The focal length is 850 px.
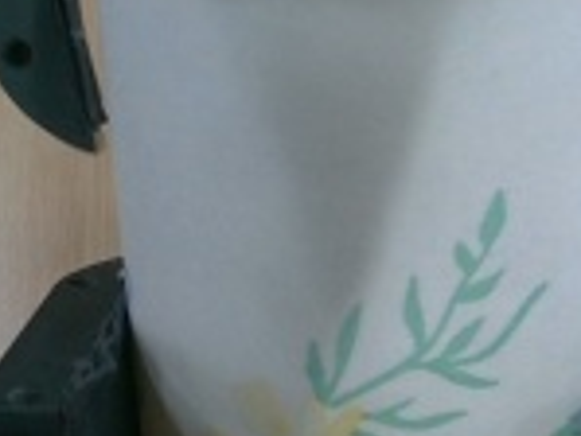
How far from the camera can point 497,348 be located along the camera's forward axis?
6.8cm

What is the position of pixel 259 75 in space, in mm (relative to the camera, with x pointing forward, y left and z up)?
(61, 2, 10)

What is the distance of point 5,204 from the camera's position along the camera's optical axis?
214 millimetres

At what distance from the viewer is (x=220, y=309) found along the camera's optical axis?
0.234 feet

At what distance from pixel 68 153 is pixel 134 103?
0.16 m

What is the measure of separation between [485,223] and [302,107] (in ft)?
0.05

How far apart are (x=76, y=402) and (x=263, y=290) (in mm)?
19

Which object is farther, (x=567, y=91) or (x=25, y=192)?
(x=25, y=192)

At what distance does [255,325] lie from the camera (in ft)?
0.23

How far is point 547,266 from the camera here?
0.07 metres

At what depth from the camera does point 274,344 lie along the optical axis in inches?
2.74

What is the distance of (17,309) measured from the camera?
20.2cm

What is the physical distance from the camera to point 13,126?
224 mm

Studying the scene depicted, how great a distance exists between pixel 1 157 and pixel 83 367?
6.20 inches

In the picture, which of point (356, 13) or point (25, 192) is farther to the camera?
point (25, 192)

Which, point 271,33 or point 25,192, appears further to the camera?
point 25,192

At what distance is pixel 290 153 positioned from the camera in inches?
2.47

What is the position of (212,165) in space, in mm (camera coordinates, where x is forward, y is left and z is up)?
(66, 6, 4)

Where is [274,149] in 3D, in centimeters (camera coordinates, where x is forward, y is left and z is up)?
(6.3, 0.1, 0.5)

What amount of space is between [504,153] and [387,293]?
0.01m
